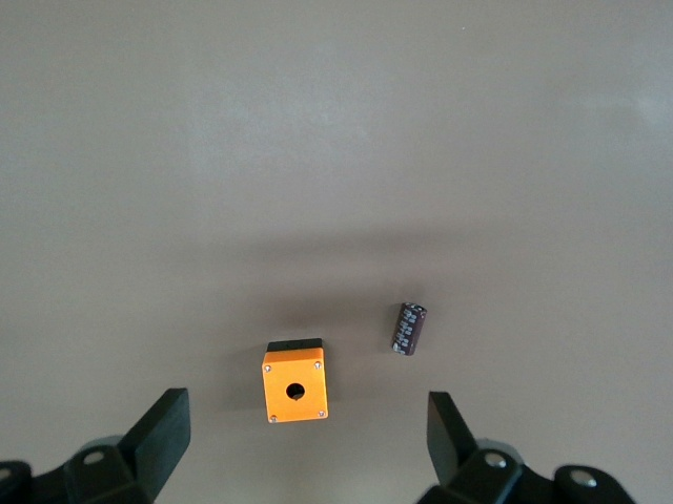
Prompt: Along the gripper's forward direction, how far do the fingertips have left to the small black cylinder at 412,314?
Response: 0.342 meters more.

Prompt: Give me the side offset to the small black cylinder at 412,314, measured from the fingertips.
Response: About 0.106 meters right.

